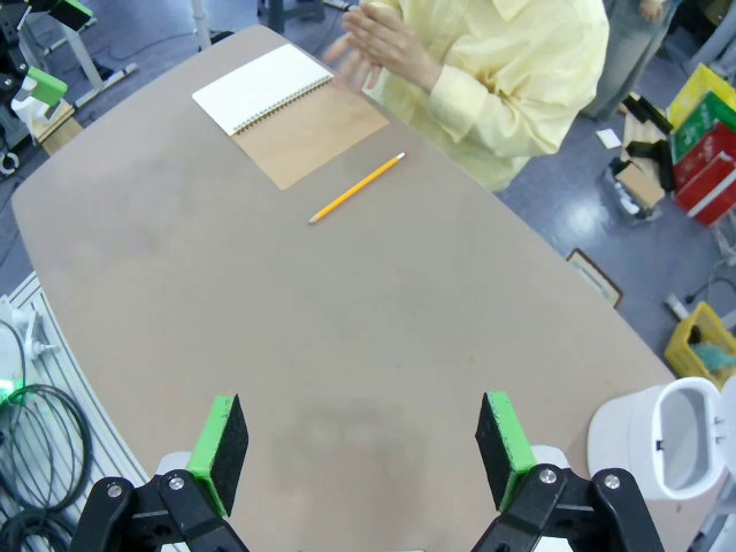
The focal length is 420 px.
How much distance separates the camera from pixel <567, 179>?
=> 175.2 centimeters from the camera.
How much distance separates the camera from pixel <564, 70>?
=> 51.9 centimeters from the camera.
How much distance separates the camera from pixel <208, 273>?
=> 51.4 centimeters from the camera.
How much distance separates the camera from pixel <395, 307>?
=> 51.1 centimeters from the camera.
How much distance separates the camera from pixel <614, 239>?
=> 165.0 centimeters from the camera.
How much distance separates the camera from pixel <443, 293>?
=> 52.2 centimeters from the camera.
